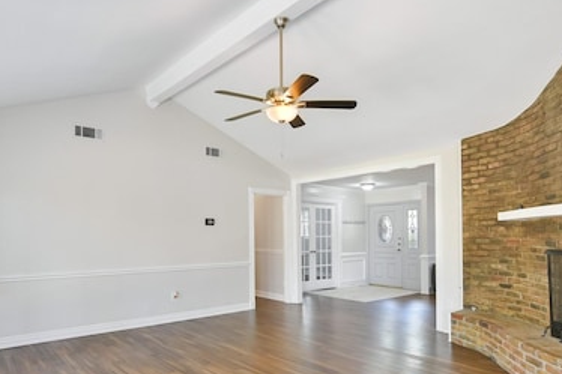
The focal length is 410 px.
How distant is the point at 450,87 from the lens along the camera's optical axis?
443 centimetres

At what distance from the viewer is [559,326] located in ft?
11.7

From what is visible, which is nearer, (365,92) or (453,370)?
(453,370)

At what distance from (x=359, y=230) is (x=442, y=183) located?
16.0 feet

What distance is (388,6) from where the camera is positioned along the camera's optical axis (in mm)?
3593

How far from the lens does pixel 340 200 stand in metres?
9.75

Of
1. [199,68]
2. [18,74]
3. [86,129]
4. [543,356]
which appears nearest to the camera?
[543,356]

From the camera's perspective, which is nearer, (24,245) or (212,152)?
(24,245)

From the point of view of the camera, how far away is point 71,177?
17.0 feet

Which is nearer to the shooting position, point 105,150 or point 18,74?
point 18,74

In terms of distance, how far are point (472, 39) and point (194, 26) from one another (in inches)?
96.1

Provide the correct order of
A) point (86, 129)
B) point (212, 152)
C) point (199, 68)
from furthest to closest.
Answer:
1. point (212, 152)
2. point (86, 129)
3. point (199, 68)

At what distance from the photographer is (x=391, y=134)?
18.1ft

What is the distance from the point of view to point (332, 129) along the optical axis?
5.85 meters

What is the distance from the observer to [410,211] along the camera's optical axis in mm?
9395

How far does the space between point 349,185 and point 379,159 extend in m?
3.00

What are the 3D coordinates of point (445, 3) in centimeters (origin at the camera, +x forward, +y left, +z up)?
(347, -126, 140)

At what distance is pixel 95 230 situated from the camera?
5.32 m

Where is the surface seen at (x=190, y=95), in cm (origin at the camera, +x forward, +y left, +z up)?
(603, 132, 128)

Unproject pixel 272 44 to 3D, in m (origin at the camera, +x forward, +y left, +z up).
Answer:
(4.38, 0.10, 1.42)

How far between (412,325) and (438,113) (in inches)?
112

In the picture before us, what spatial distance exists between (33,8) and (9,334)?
3.78 m

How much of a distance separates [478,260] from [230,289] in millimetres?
3703
